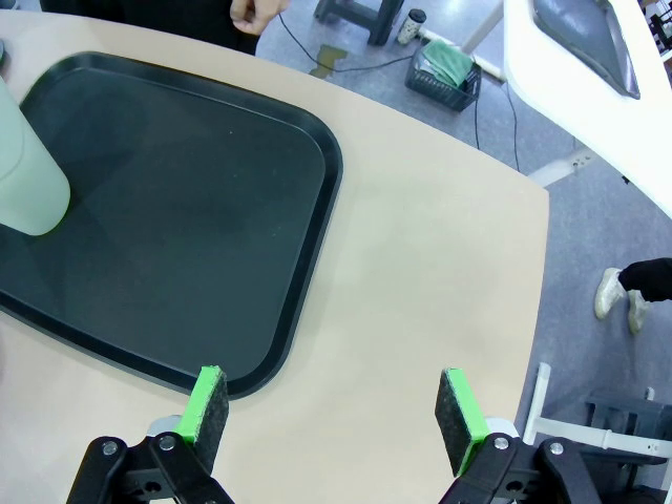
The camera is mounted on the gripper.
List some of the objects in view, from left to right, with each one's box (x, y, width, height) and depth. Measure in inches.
1. black tray: [0, 54, 342, 343], 11.8 in
2. white table: [0, 12, 548, 492], 13.9 in
3. light green cup: [0, 79, 70, 156], 8.5 in
4. black plastic basket: [405, 49, 77, 62], 54.7 in
5. green cloth: [422, 39, 50, 49], 54.6 in
6. white table: [462, 0, 210, 216], 20.0 in
7. white shoe: [594, 268, 32, 51], 56.1 in
8. white shoe: [628, 290, 22, 45], 59.1 in

